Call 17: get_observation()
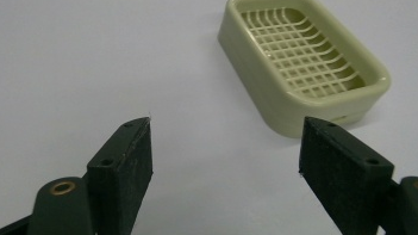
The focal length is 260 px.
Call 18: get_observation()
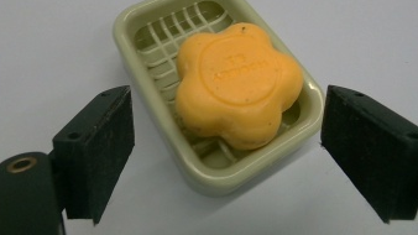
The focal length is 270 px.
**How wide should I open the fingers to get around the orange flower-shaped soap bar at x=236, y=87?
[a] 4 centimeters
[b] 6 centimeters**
[b] 6 centimeters

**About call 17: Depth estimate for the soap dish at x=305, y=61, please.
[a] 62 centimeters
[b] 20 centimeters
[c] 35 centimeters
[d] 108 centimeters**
[b] 20 centimeters

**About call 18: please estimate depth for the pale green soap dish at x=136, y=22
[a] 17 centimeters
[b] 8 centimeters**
[a] 17 centimeters

